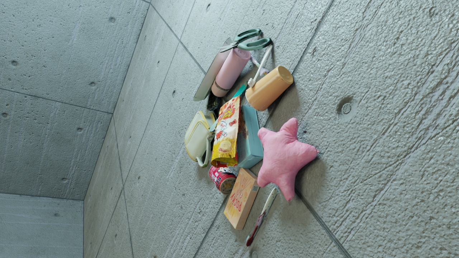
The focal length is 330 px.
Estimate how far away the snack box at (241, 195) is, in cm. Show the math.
Edges: (252, 171), (231, 224)
Physical size across the line of sight ≈ 16.2 cm
Size in pixels = sqrt((252 - 231)^2 + (224 - 171)^2) = 57 px
Distance from the camera = focal length * physical size / size in pixels = 330 * 16.2 / 57 = 93.8 cm
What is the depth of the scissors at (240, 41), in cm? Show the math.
Edges: (217, 48), (271, 39)
Physical size across the line of sight ≈ 16.8 cm
Size in pixels = sqrt((271 - 217)^2 + (48 - 39)^2) = 55 px
Distance from the camera = focal length * physical size / size in pixels = 330 * 16.8 / 55 = 100.8 cm
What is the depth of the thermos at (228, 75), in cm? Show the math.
Edges: (243, 49), (214, 95)
Physical size across the line of sight ≈ 18.1 cm
Size in pixels = sqrt((243 - 214)^2 + (95 - 49)^2) = 54 px
Distance from the camera = focal length * physical size / size in pixels = 330 * 18.1 / 54 = 110.6 cm
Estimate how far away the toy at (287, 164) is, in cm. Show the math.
Edges: (290, 119), (289, 201)
Physical size across the line of sight ≈ 19.6 cm
Size in pixels = sqrt((290 - 289)^2 + (201 - 119)^2) = 82 px
Distance from the camera = focal length * physical size / size in pixels = 330 * 19.6 / 82 = 78.9 cm
